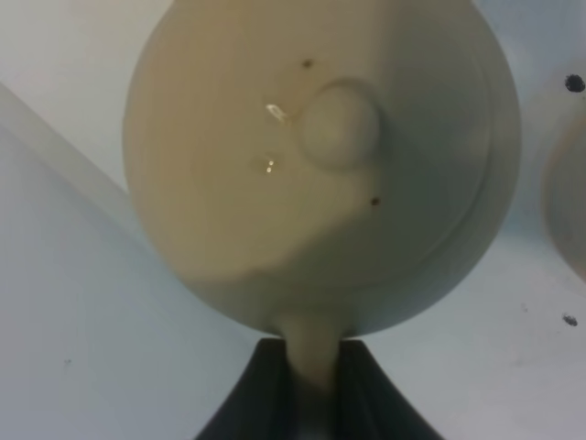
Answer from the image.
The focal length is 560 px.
Please tell me the depth of the spot at [18, 141] as seen from the camera. Answer: around 15.6 inches
What is the Euclidean distance between the spot at [67, 258] and the spot at [176, 362]? Answer: around 4.1 inches
How far away does the spot at [469, 410] sit from the point where this was shot? Answer: around 14.5 inches
